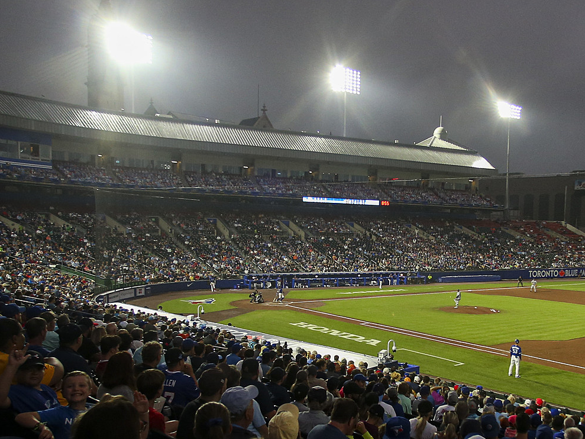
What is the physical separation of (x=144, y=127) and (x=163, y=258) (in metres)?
22.7

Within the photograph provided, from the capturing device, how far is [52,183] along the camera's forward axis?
57.4 m

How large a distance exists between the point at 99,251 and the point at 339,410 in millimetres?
48995

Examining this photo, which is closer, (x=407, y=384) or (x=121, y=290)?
(x=407, y=384)

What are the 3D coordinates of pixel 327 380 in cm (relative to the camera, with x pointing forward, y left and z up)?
(1216, -76, -339)

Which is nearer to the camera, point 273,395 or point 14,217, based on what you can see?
point 273,395

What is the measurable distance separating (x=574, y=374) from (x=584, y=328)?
1093cm

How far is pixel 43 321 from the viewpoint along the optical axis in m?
9.34

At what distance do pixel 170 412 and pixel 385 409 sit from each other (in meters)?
3.93

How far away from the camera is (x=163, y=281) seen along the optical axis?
47.5 m

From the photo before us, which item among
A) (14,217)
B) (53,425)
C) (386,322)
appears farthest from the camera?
(14,217)

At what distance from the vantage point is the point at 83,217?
59.2 metres

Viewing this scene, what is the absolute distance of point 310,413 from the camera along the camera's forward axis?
796 centimetres

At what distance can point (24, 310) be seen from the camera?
14.6 meters

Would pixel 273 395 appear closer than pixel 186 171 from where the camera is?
Yes

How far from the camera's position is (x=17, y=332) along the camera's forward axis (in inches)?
230

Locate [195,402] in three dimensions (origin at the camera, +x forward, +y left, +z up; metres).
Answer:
(6.74, 1.06, -2.08)

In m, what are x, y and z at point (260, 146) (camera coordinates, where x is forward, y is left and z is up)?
(79.33, 3.63, 9.01)

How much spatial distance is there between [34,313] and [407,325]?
21571 millimetres

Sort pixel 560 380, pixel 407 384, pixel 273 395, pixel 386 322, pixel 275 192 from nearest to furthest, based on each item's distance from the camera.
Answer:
pixel 273 395 → pixel 407 384 → pixel 560 380 → pixel 386 322 → pixel 275 192

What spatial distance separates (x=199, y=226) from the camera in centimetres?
6438

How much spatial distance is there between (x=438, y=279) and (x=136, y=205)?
32032 mm

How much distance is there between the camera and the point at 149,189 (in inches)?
2505
